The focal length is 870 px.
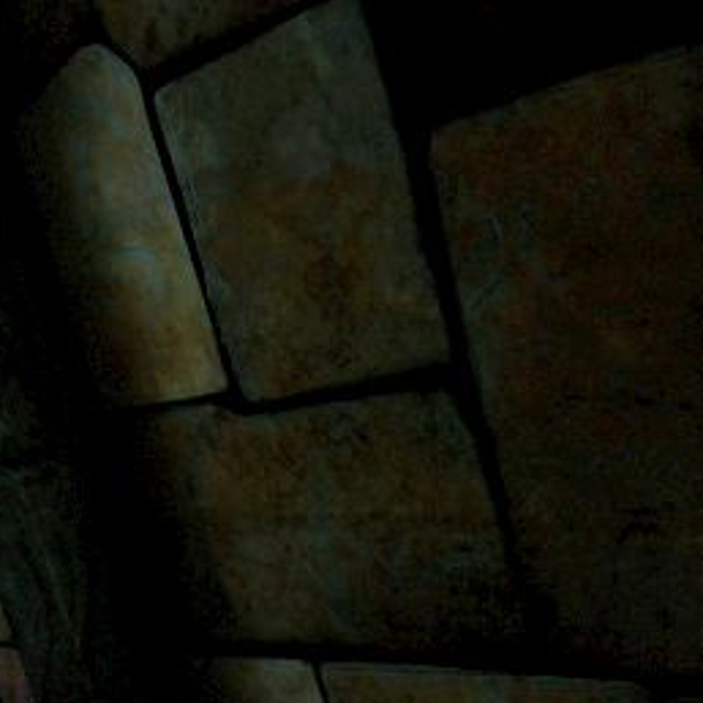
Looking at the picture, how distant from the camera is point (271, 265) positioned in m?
1.08

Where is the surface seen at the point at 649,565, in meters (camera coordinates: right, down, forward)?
(0.30, 0.22, 0.84)

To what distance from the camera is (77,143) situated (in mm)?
1255

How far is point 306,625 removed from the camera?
119cm

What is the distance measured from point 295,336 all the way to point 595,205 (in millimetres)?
422

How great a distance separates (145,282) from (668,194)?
28.4 inches

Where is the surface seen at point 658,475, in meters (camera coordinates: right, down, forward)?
(0.30, 0.12, 0.81)

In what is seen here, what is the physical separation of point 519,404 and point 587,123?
29 centimetres

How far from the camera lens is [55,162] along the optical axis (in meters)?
1.29

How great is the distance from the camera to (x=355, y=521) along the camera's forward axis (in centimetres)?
109

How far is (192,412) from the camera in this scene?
1235 millimetres

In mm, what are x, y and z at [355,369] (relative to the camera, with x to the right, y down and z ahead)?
(12, 24, 1036)

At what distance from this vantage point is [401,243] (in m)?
0.96

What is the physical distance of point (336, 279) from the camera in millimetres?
1025

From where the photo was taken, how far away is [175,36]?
1.10 m

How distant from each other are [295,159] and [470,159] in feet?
0.75
